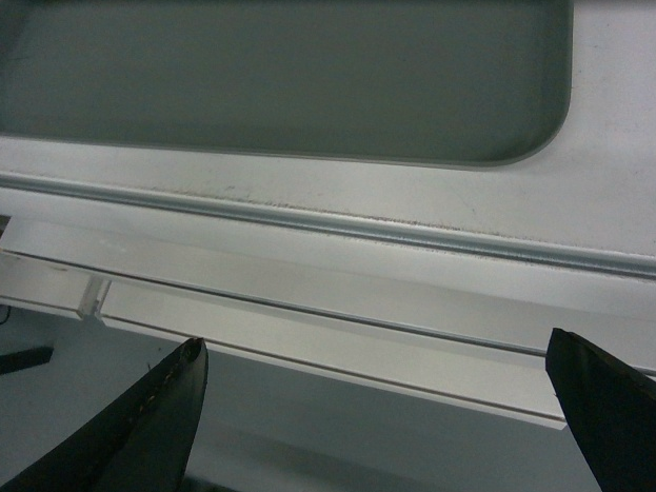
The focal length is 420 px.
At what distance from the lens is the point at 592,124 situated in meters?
0.180

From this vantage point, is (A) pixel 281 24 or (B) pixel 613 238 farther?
(A) pixel 281 24

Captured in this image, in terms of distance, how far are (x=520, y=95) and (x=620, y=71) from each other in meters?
0.045

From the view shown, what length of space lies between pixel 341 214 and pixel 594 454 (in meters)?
0.130

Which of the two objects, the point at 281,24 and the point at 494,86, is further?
the point at 281,24

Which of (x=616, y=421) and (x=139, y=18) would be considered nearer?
(x=616, y=421)

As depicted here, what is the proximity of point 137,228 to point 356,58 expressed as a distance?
14.9 centimetres

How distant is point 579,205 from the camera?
169mm

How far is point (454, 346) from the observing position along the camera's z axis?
0.463 metres

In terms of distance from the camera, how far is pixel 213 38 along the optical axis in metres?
0.250

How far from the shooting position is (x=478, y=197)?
17.9 centimetres

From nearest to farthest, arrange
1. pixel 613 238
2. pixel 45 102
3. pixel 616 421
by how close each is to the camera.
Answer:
pixel 616 421, pixel 613 238, pixel 45 102

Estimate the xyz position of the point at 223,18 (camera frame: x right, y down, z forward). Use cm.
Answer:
(-6.2, -13.6, 25.4)

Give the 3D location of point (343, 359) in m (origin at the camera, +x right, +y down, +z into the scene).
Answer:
(0.026, 0.190, 0.699)

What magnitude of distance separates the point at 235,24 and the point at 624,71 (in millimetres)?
204

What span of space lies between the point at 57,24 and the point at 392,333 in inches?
15.98

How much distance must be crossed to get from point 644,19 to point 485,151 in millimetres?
99

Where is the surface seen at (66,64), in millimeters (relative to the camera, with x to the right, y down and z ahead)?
(-166, -115, 272)

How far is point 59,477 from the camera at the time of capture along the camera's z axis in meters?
0.060

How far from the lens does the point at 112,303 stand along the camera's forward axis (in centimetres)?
83.9

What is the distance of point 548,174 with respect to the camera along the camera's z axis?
0.176 metres

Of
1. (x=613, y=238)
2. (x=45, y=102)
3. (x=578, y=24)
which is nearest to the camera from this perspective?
(x=613, y=238)

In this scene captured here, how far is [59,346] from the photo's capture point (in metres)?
1.032
